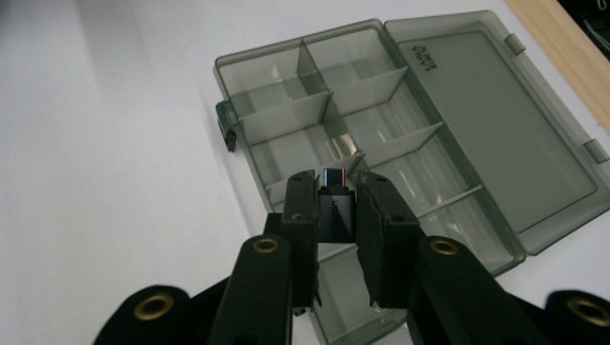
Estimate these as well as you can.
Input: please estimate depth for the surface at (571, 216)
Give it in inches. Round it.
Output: approximately 9in
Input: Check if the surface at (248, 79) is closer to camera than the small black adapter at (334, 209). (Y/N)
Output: N
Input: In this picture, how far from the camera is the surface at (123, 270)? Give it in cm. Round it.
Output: approximately 20cm
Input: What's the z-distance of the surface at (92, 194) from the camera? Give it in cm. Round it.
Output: approximately 21cm
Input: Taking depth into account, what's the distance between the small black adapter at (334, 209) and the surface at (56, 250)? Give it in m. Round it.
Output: approximately 0.20m
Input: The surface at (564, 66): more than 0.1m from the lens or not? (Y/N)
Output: Y
